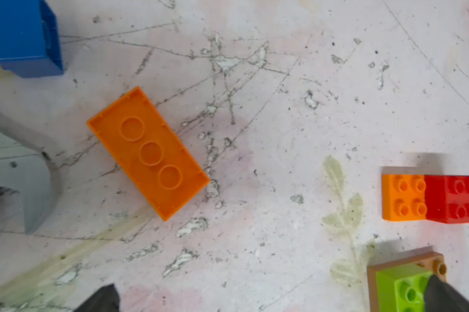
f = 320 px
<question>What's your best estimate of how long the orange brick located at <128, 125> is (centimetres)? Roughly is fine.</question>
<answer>Around 6 centimetres, longest side.</answer>
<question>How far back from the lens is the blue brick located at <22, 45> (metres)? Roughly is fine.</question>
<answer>It's roughly 0.14 metres from the lens.</answer>
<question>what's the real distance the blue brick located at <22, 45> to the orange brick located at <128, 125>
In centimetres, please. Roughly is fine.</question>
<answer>Close to 6 centimetres.</answer>
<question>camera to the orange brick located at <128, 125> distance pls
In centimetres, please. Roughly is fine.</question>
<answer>Close to 17 centimetres.</answer>
